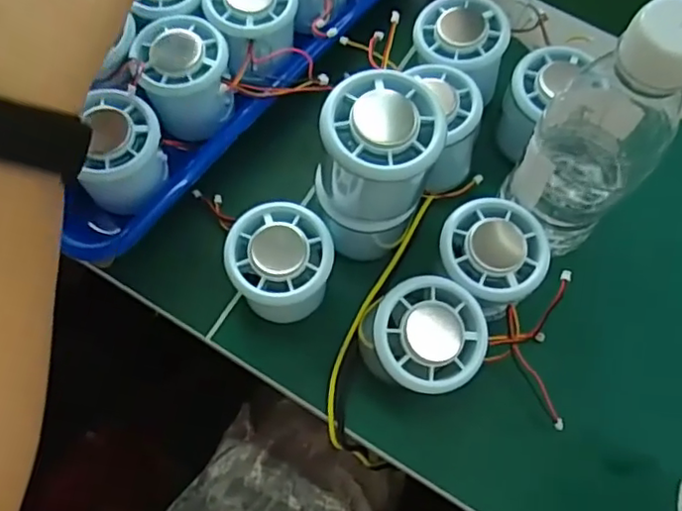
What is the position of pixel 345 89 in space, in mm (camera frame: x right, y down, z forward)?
(2, -77, 288)

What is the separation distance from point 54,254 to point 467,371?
20.1 centimetres

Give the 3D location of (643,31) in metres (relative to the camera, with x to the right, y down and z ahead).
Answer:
(0.115, -0.085, 0.235)

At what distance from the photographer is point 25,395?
27.7 centimetres

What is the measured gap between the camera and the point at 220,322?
0.368 metres

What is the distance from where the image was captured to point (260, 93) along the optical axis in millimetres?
384

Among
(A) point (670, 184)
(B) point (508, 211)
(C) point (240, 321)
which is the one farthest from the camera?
(A) point (670, 184)

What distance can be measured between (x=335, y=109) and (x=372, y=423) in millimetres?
180

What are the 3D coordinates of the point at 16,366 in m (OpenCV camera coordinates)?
(-0.143, 0.049, 0.270)

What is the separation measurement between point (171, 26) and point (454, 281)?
8.94 inches

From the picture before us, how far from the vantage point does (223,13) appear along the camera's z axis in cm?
37.1

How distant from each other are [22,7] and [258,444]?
399 millimetres

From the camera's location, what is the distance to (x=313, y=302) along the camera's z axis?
1.223 feet

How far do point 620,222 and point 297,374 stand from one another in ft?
0.912

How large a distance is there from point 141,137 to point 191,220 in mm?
64

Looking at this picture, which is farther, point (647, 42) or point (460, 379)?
point (460, 379)

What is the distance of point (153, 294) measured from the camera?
14.83 inches

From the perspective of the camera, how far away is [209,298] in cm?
37.6

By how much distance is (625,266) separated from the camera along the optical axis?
0.474 meters

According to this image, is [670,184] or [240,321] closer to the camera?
[240,321]

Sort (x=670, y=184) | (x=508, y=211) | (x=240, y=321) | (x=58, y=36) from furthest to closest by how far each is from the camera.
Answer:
(x=670, y=184) > (x=240, y=321) > (x=508, y=211) > (x=58, y=36)

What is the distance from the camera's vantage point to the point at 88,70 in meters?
0.243

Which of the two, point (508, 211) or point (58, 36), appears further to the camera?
point (508, 211)
